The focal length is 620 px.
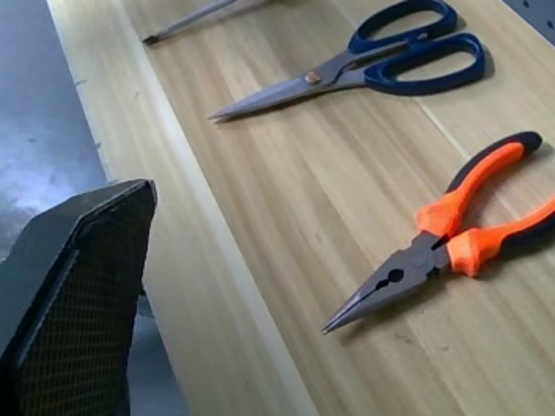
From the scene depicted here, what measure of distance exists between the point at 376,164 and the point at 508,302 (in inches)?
4.12

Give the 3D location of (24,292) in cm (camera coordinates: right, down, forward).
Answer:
(-2.7, 0.9, 6.9)

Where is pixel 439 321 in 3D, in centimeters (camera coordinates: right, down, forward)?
(7.6, 5.3, 29.3)

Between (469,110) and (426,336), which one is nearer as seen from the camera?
(426,336)

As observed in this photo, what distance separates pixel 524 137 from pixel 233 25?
21.4 centimetres

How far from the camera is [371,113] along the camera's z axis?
1.220ft

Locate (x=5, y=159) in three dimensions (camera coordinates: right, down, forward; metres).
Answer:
(-0.579, -0.107, 1.345)

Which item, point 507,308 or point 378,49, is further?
point 378,49

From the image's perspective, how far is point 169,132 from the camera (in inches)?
14.89

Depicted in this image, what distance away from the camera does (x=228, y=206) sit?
1.130ft

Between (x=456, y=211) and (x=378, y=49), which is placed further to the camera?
(x=378, y=49)

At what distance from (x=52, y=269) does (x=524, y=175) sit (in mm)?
308

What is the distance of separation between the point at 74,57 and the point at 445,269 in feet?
0.948

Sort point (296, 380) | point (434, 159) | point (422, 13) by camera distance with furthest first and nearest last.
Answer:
point (422, 13) > point (434, 159) > point (296, 380)

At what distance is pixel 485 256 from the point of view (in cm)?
30.3

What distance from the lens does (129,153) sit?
14.69 inches

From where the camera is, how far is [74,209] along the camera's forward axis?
3.30 inches

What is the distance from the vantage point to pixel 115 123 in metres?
0.388

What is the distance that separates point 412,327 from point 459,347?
23mm

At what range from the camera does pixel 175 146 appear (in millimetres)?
371

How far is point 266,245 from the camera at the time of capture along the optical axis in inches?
12.94

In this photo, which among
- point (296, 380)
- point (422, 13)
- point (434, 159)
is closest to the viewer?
point (296, 380)

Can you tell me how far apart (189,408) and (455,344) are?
12.3 cm
